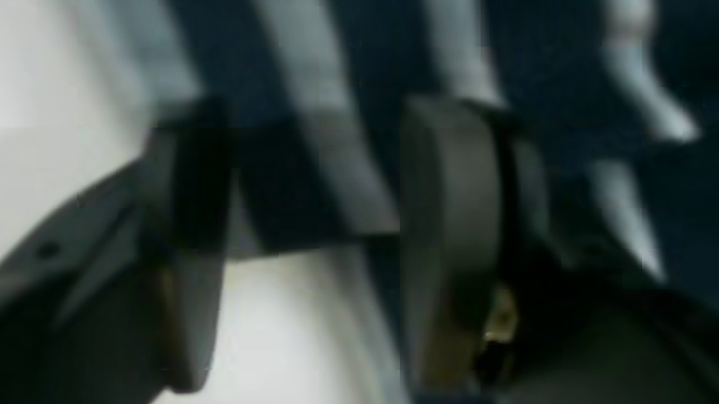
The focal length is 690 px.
For this image, determine the depth of point (304, 179). Measure in inches.
5.5 inches.
For this image, determine the depth of point (246, 264). Measure in inches.
5.9 inches.
For this image, determine the depth of point (266, 201). Measure in inches.
5.6 inches.
For this image, determine the depth of point (279, 188). Measure in inches.
5.6 inches.
For this image, determine the depth of point (33, 29). Measure in inches.
5.6 inches.
